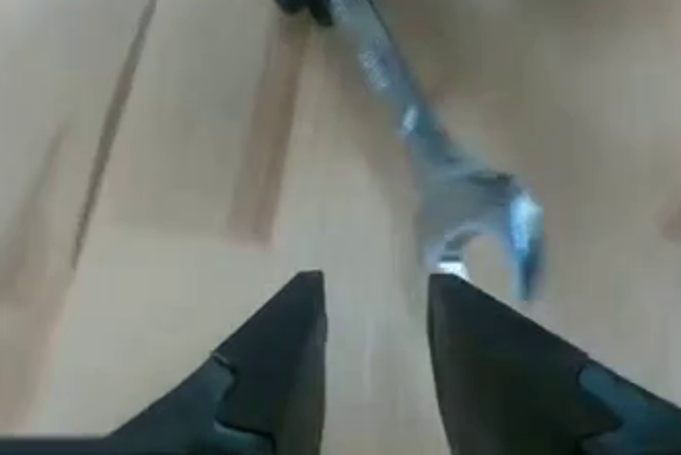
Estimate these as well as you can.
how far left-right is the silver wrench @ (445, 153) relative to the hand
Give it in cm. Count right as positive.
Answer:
+1.9
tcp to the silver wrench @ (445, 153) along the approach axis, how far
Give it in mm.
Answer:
52
